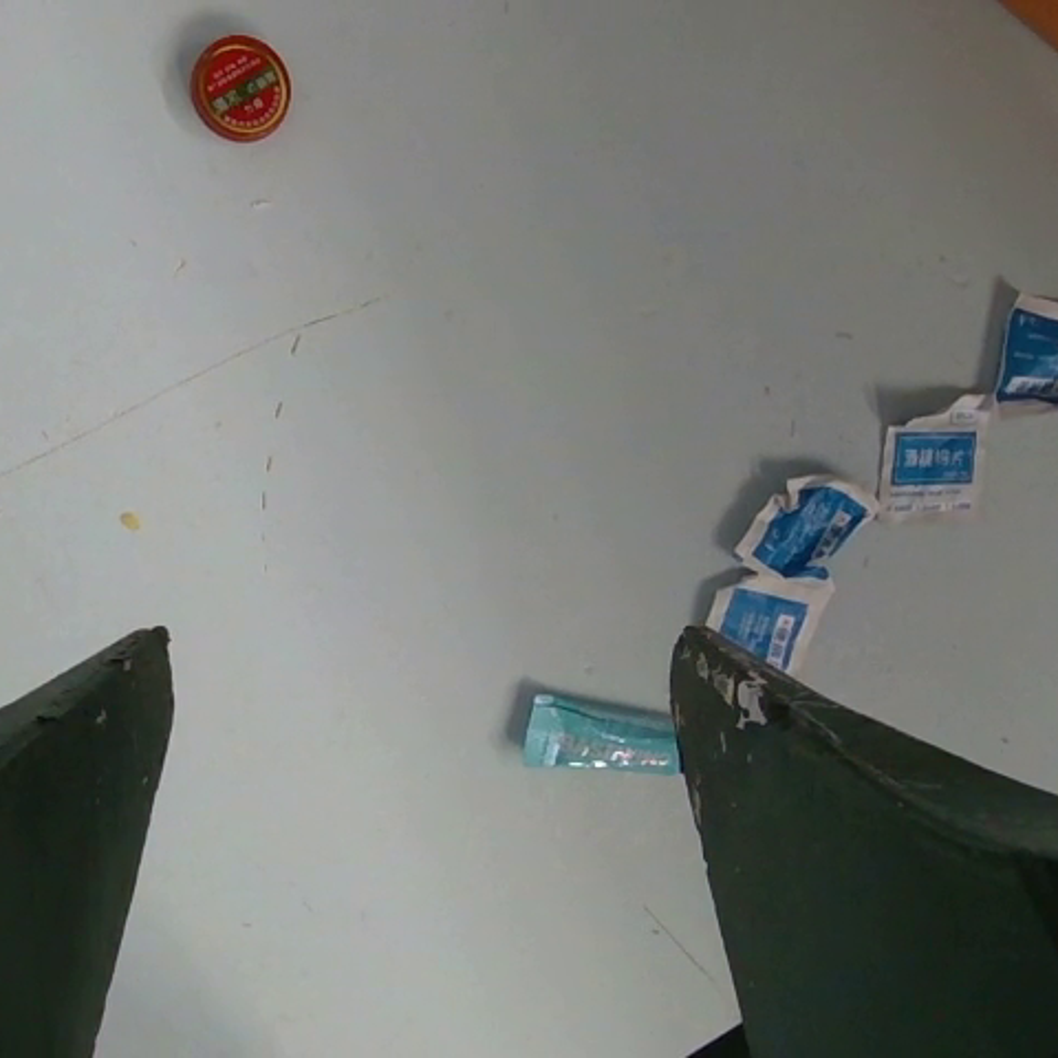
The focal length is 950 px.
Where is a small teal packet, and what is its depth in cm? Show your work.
Location: (1048, 325)
Opposite edges: (1035, 413), (1056, 301)
Size in the image = √((1056 − 1035)² + (413 − 301)²) = 114 px
True size ≈ 4.3 cm
Depth = focal length × true size / size in the image = 950 × 4.3 / 114 = 35.8 cm
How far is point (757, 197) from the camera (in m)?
0.311
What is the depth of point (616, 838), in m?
0.337
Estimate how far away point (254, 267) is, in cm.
26.6
